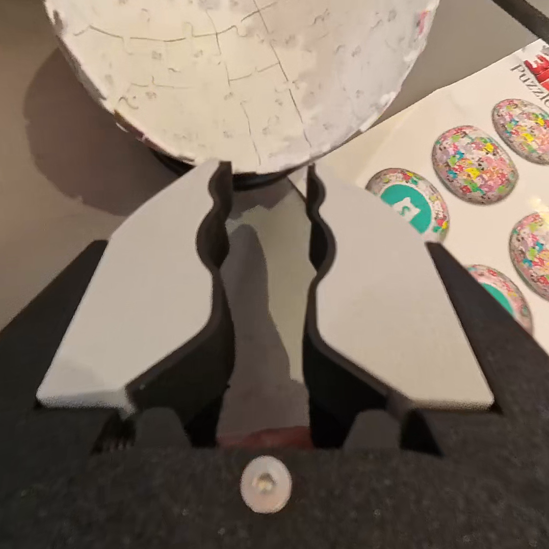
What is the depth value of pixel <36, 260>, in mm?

166

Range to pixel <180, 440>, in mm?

62

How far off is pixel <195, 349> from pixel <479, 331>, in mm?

50

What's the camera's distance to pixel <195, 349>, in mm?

72

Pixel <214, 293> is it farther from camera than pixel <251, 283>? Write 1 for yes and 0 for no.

0

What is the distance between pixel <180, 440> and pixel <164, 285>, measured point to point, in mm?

31

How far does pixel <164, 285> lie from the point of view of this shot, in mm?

83

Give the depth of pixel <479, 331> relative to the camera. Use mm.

77

